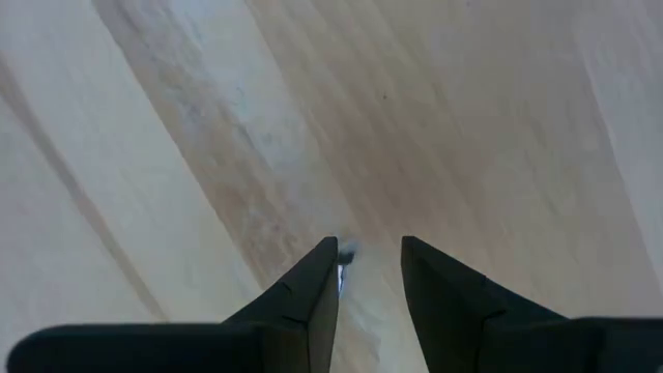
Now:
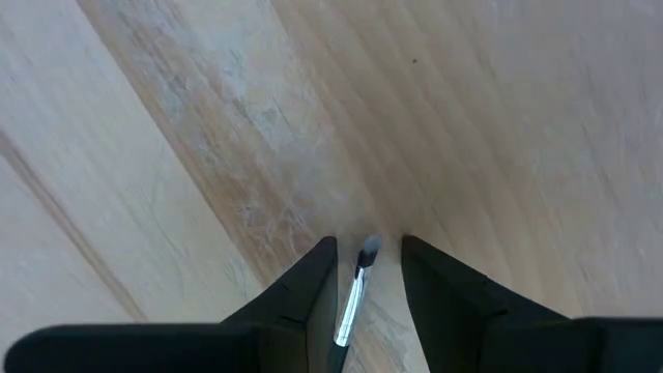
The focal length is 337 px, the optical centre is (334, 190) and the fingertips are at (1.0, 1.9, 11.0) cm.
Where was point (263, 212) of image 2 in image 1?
[259, 218]
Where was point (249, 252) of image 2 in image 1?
[247, 252]
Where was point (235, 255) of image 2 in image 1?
[235, 255]
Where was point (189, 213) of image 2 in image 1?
[201, 217]
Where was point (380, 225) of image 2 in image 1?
[355, 230]
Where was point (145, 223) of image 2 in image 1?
[162, 225]
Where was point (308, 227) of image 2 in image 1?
[296, 230]
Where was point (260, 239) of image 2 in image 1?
[256, 241]
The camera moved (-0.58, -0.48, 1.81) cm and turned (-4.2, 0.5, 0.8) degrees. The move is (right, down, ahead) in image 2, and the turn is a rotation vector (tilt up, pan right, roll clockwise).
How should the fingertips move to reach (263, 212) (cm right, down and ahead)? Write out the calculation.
In image 1: (259, 218)
Lens distortion: small
Without the rotation = (259, 218) rotated by (4.2, -0.5, -0.8) degrees = (256, 194)
Disparity in y = 194 - 212 = -18 px
Pixels from centre = 194 - 190 = 4 px
Depth = (focal length · move down - pixels from centre · move ahead) / disparity = (337 · (-0.48) - 4 · 1.81) / (-18) = (-161.76 - 7.24) / (-18) = -169 / (-18) = 9.4 cm
Right of the camera = (x - centre x) · depth / focal length = (263 - 334) · 9.4 / 337 = -2.0 cm
Down from the camera = (y - centre y) · depth / focal length = (212 - 190) · 9.4 / 337 = 0.6 cm
Offset = (right, down, depth) - fingertips = (-2.0, 0.6, 9.4) - (1.0, 1.9, 11.0) = (-3.0, -1.3, -1.6) cm
Would the fingertips close on that exact spot? maybe
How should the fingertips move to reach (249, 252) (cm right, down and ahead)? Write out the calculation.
In image 1: (247, 252)
Lens distortion: small
Without the rotation = (247, 252) rotated by (4.2, -0.5, -0.8) degrees = (246, 228)
Disparity in y = 228 - 252 = -24 px
Pixels from centre = 228 - 190 = 38 px
Depth = (focal length · move down - pixels from centre · move ahead) / disparity = (337 · (-0.48) - 38 · 1.81) / (-24) = (-161.76 - 68.78) / (-24) = -230.54 / (-24) = 9.6 cm
Right of the camera = (x - centre x) · depth / focal length = (249 - 334) · 9.6 / 337 = -2.4 cm
Down from the camera = (y - centre y) · depth / focal length = (252 - 190) · 9.6 / 337 = 1.8 cm
Offset = (right, down, depth) - fingertips = (-2.4, 1.8, 9.6) - (1.0, 1.9, 11.0) = (-3.4, -0.1, -1.4) cm
Would the fingertips close on that exact spot? maybe
